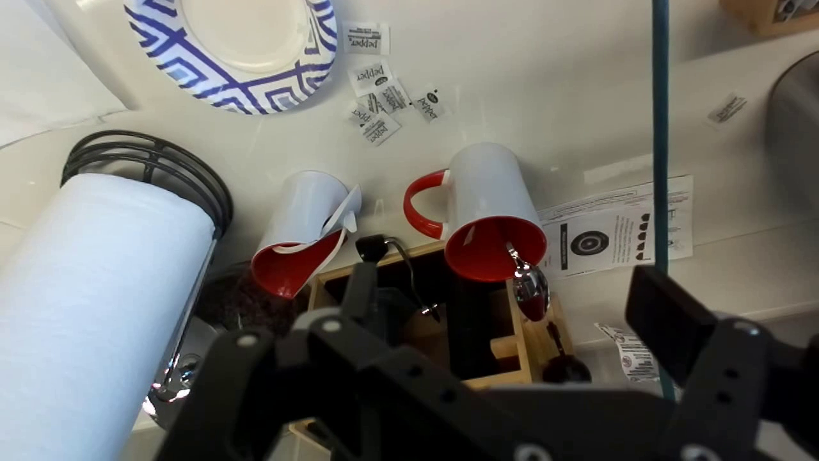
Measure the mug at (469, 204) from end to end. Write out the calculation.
Physical size ≈ 12.4 cm
Edges: (449, 165), (507, 278)
Apparent size = √((507 − 449)² + (278 − 165)²) = 127 px
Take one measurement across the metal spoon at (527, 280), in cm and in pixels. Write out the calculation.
Physical size ≈ 3.0 cm
Edges: (512, 283), (545, 277)
Apparent size = √((545 − 512)² + (283 − 277)²) = 34 px
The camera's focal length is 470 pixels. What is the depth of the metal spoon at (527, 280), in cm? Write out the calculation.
Distance = focal length × physical size ÷ apparent size = 470 × 3.0 ÷ 34 = 41.5 cm
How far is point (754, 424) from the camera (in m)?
0.08
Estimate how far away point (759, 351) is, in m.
0.10
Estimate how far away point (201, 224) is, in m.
0.46
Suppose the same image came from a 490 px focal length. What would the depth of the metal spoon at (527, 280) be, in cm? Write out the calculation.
Distance = focal length × physical size ÷ apparent size = 490 × 3.0 ÷ 34 = 43.2 cm
